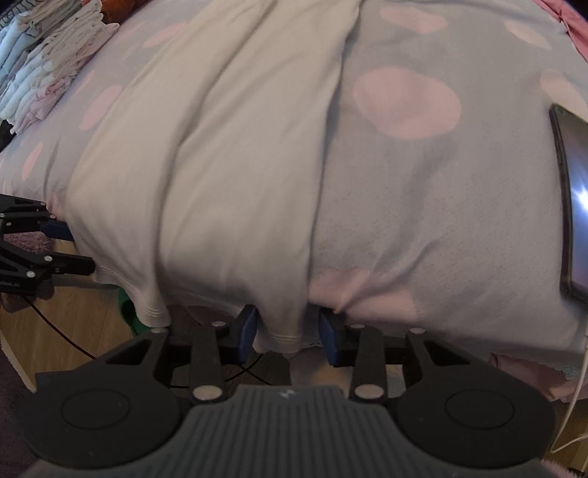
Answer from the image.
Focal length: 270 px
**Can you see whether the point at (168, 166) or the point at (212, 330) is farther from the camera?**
The point at (168, 166).

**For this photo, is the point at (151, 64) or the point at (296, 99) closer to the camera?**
The point at (296, 99).

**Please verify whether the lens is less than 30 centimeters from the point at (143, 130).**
Yep.

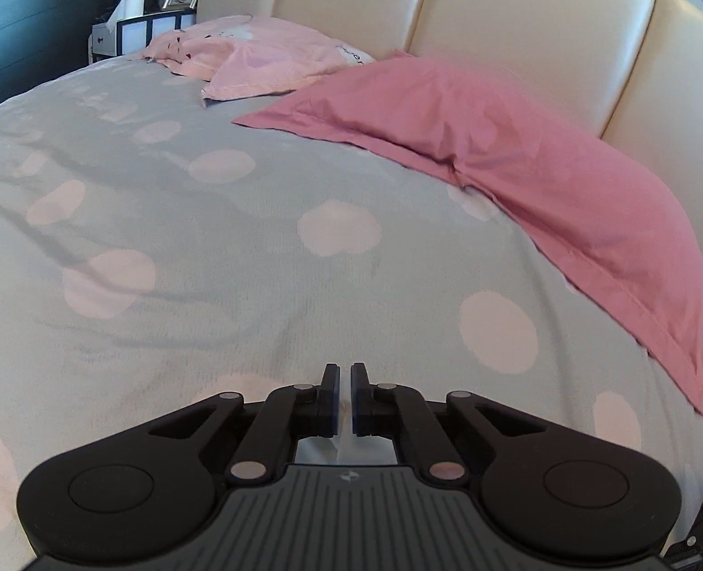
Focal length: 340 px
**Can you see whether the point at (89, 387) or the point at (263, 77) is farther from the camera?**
The point at (263, 77).

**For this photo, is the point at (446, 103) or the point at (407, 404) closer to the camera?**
The point at (407, 404).

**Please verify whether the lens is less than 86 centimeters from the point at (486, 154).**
Yep.

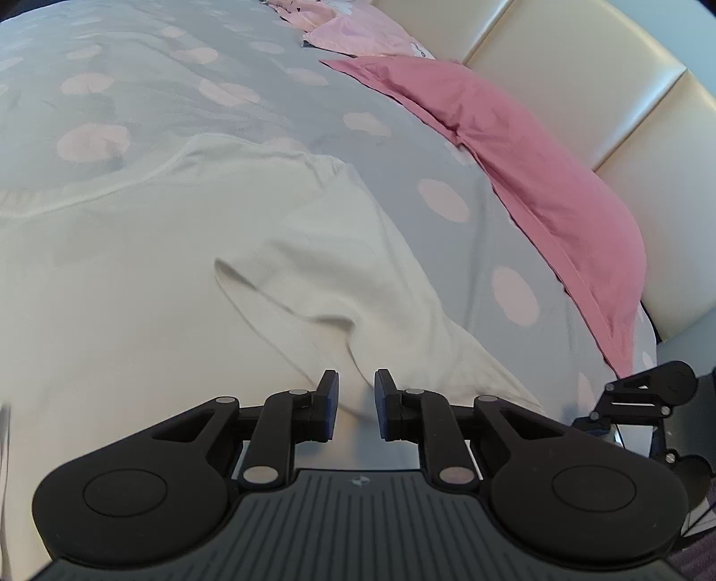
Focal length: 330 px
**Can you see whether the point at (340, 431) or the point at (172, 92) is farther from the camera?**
The point at (172, 92).

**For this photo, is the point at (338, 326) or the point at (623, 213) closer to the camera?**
The point at (338, 326).

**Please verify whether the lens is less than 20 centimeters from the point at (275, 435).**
Yep.

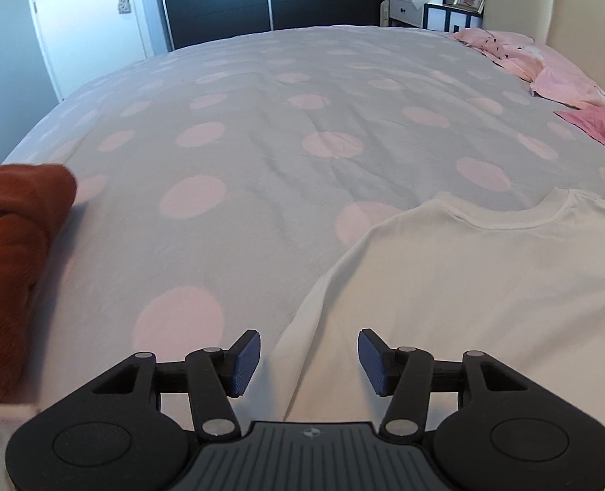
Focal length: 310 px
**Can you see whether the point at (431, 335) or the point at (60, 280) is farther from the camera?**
The point at (60, 280).

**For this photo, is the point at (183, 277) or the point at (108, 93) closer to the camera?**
The point at (183, 277).

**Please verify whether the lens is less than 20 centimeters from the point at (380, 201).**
Nope.

